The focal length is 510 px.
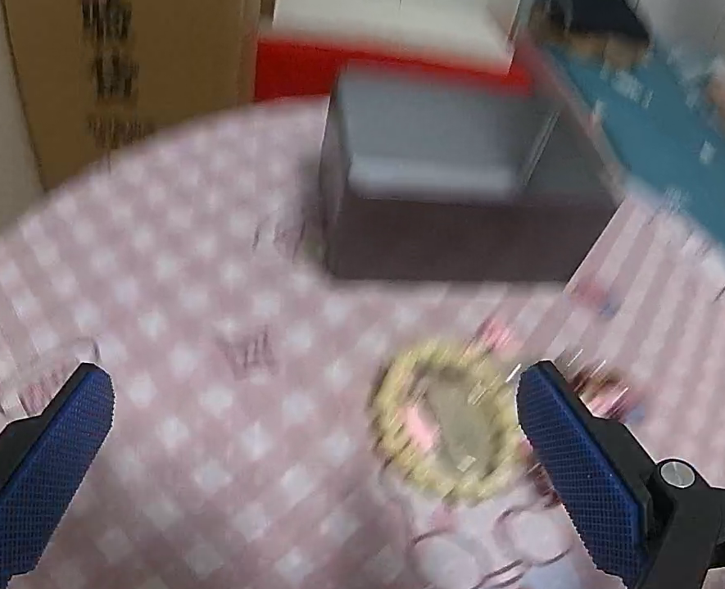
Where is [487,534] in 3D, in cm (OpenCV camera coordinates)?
(5.4, 10.2, 19.3)

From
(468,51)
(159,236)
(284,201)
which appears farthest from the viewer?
(468,51)

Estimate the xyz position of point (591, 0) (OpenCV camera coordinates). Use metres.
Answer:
(0.673, -0.798, 1.151)

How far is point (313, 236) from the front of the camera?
0.896 feet

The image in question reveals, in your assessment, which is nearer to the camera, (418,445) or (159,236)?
(418,445)

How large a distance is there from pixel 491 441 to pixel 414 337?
6.4cm

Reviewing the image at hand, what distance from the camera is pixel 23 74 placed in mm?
745

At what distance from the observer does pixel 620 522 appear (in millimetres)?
70

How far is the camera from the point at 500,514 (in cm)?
19.9

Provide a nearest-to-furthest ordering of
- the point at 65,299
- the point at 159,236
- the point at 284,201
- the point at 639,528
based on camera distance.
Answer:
the point at 639,528, the point at 65,299, the point at 159,236, the point at 284,201

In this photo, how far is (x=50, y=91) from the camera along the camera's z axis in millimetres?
784

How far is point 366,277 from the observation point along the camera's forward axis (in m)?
0.252

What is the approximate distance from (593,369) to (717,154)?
48.35 inches

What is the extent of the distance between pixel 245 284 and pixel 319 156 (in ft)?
0.367

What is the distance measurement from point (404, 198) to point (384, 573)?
0.153 metres

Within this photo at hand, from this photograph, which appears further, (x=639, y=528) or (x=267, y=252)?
(x=267, y=252)

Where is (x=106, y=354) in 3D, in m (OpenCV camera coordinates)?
(-0.114, 0.030, 0.207)

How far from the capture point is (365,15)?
1198 millimetres

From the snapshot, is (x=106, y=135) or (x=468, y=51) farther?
(x=468, y=51)

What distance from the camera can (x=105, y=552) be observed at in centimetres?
15.8

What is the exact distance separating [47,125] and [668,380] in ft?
3.552

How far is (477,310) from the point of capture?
0.263 metres

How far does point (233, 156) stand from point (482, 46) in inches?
44.71
